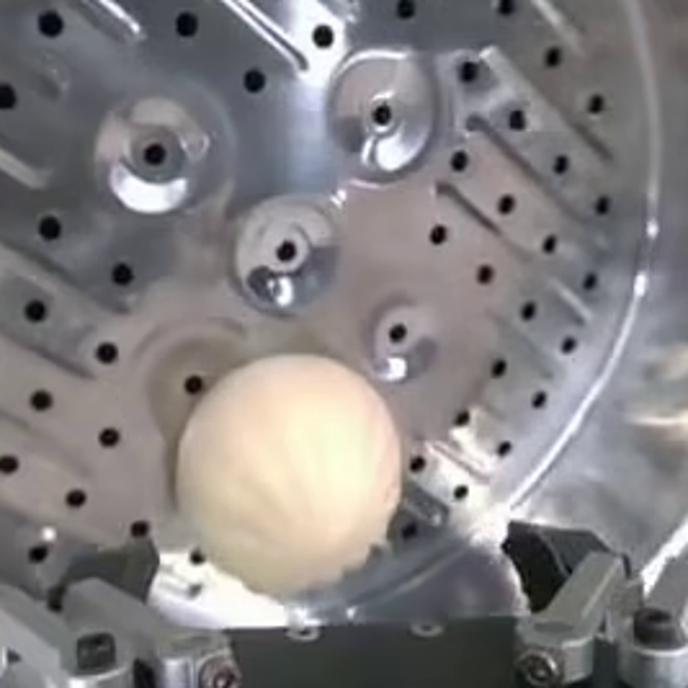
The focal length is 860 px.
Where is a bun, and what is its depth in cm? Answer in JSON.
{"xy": [284, 480], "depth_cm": 23.4}
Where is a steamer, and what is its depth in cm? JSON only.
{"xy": [235, 199], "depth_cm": 25.0}
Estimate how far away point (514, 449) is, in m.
0.32
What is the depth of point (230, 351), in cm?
26.6
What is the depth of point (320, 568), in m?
0.24
